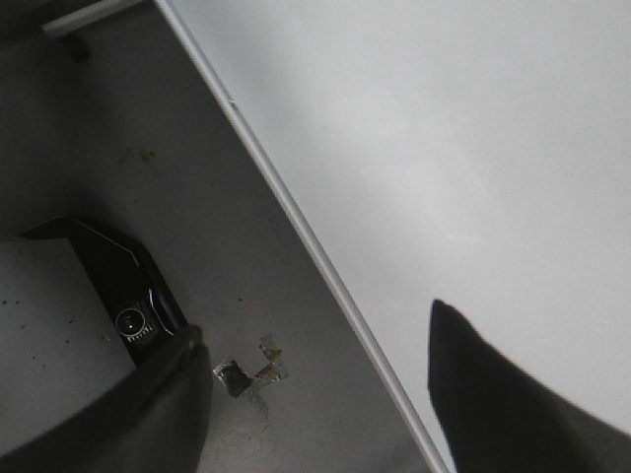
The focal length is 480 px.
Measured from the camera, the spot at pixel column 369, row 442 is 104.3cm away.
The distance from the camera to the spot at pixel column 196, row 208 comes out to 109.5cm.
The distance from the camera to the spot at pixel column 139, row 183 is 109.2cm.
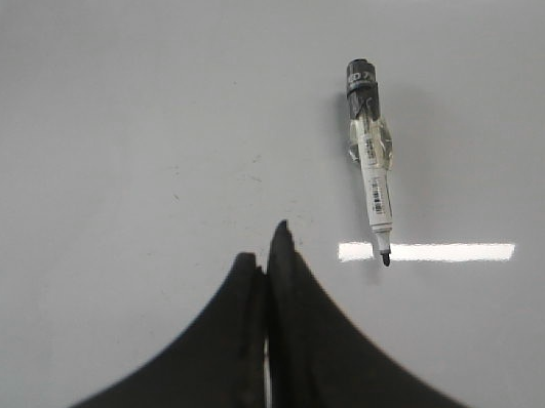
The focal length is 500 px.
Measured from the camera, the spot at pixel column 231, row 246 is 34.7cm away.
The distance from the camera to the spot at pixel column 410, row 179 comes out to 34.6cm.
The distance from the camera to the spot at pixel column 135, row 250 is 35.1cm.
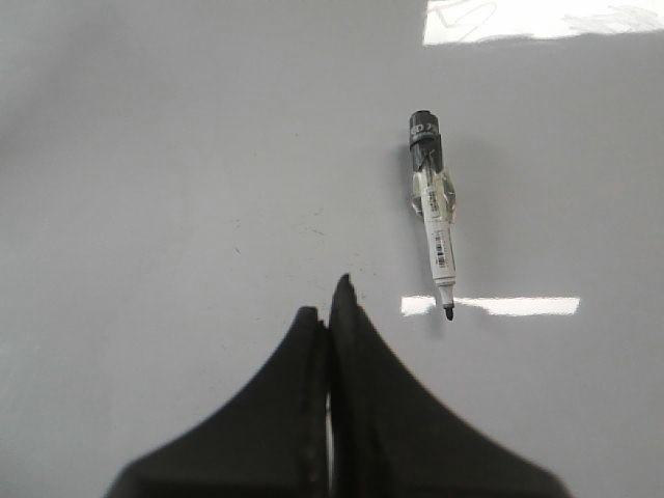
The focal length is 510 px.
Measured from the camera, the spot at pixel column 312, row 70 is 37.9cm away.
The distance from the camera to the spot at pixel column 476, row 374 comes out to 32.7cm.
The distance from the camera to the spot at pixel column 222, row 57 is 38.7cm.
